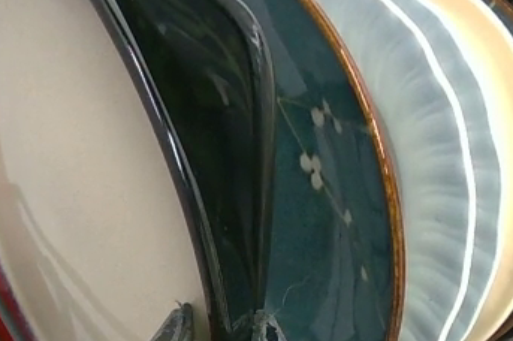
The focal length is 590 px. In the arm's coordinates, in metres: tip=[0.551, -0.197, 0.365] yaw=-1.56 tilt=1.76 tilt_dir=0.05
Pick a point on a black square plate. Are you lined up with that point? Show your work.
Black square plate: pixel (208, 57)
Spot straight below the gripper: (227, 324)
Error right in the picture ≈ -0.015 m
Error up in the picture ≈ 0.013 m
Picture right, in the arm's axes = (cos(yaw), sin(yaw)) = (cos(-1.56), sin(-1.56)) = (0.011, -1.000)
Picture up, in the arm's axes = (-sin(yaw), cos(yaw)) = (1.000, 0.011)
Move = error right × picture right + error up × picture up = -0.015 × (0.011, -1.000) + 0.013 × (1.000, 0.011) = (0.013, 0.015) m
Goal = tip + move = (0.551, -0.197) + (0.013, 0.015) = (0.564, -0.182) m
Distance to move = √(0.013² + 0.015²) = 0.01985 m
Lined up (within 0.02 m)? 0.01985 < 0.02, so yes
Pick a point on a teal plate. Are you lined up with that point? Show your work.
Teal plate: pixel (320, 175)
Spot straight below the gripper: (227, 324)
Error right in the picture ≈ 0.027 m
Error up in the picture ≈ 0.062 m
Picture right, in the arm's axes = (cos(yaw), sin(yaw)) = (cos(-1.56), sin(-1.56)) = (0.011, -1.000)
Picture up, in the arm's axes = (-sin(yaw), cos(yaw)) = (1.000, 0.011)
Move = error right × picture right + error up × picture up = 0.027 × (0.011, -1.000) + 0.062 × (1.000, 0.011) = (0.062, -0.026) m
Goal = tip + move = (0.551, -0.197) + (0.062, -0.026) = (0.613, -0.223) m
Distance to move = √(0.062² + (-0.026)²) = 0.067 m
Lined up (within 0.02 m)? 0.067 ≥ 0.02, so no
